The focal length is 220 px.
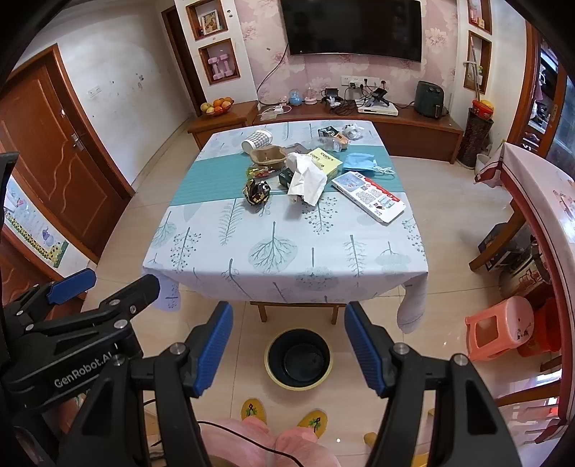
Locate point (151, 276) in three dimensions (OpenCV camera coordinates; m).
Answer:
(-0.095, 0.020, 0.129)

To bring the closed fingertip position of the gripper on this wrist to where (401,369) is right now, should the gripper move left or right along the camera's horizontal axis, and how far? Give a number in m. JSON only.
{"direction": "right", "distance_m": 0.046}

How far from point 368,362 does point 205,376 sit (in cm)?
7.4

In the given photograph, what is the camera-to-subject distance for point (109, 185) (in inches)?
66.37

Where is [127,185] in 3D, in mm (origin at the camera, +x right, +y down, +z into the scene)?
(-1714, -653, 1804)

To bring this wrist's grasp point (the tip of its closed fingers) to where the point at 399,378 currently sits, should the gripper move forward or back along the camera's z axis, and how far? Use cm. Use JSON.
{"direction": "back", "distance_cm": 6.1}

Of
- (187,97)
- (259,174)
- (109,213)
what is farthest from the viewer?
(187,97)

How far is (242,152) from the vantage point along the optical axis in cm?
68.3

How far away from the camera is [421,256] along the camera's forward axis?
15.10 inches

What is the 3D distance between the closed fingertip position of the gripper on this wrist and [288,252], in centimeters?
30.8

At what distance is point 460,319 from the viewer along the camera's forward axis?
2.756 ft

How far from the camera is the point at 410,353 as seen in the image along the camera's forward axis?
7.9 cm

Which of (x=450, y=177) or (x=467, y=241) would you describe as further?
(x=450, y=177)

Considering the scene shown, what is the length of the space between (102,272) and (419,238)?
2122 millimetres

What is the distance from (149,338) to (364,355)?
53.44 inches

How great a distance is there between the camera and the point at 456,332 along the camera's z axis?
81.1 centimetres

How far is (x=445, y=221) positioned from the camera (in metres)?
1.183

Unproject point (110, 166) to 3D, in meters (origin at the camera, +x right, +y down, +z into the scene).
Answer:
(-1.766, -0.798, 1.530)

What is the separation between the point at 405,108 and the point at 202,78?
176.3 cm

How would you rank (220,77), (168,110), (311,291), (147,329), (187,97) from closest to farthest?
(311,291), (147,329), (220,77), (168,110), (187,97)

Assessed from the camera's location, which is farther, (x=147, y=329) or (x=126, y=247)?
(x=126, y=247)

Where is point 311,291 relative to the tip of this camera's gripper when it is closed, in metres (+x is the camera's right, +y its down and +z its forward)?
(0.049, 0.059, 0.333)

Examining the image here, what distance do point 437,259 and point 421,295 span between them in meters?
0.859

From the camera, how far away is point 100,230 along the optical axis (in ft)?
5.294

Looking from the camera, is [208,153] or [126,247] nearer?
[208,153]

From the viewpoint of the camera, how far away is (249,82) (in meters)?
1.416

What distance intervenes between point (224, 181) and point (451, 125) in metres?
1.884
